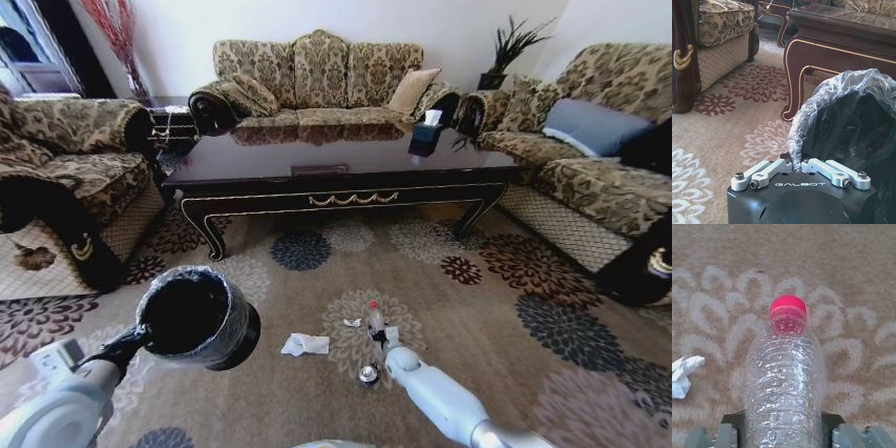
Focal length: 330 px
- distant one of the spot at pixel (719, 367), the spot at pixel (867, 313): The spot at pixel (867, 313)
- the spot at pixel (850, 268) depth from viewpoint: 442 mm
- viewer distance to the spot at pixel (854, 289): 405 mm
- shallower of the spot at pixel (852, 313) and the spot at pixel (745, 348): The spot at pixel (745, 348)
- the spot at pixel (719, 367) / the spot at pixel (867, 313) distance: 185 mm
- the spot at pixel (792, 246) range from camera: 458 mm
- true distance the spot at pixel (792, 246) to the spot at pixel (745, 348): 216 mm
